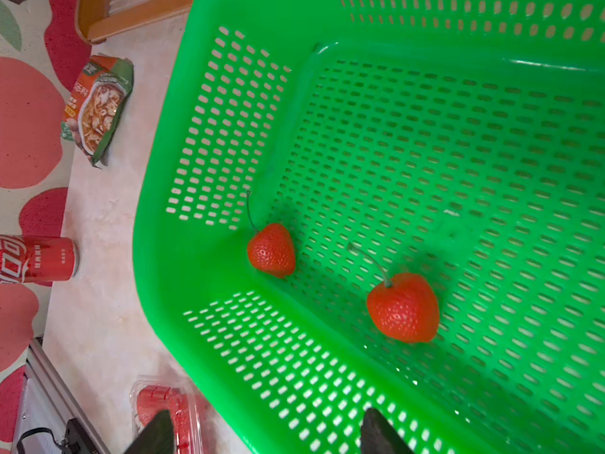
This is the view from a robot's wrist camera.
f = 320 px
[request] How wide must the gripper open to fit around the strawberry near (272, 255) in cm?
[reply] 3.7
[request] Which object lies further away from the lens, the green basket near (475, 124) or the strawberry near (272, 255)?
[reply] strawberry
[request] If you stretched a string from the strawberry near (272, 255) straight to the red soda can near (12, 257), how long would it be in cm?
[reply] 40.6
